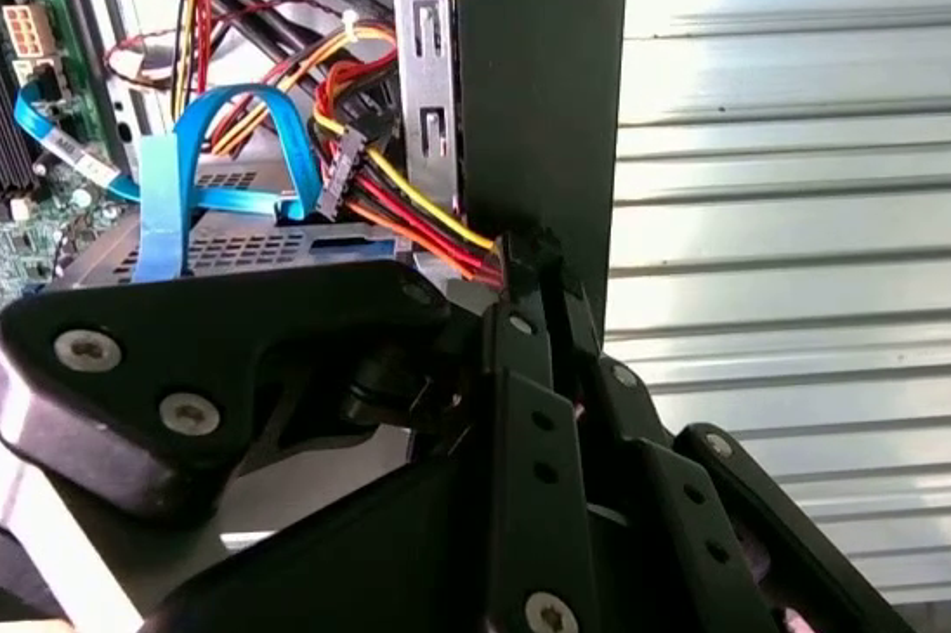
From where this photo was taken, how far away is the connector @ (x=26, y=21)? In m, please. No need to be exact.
0.27
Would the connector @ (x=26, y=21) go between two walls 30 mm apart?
Yes
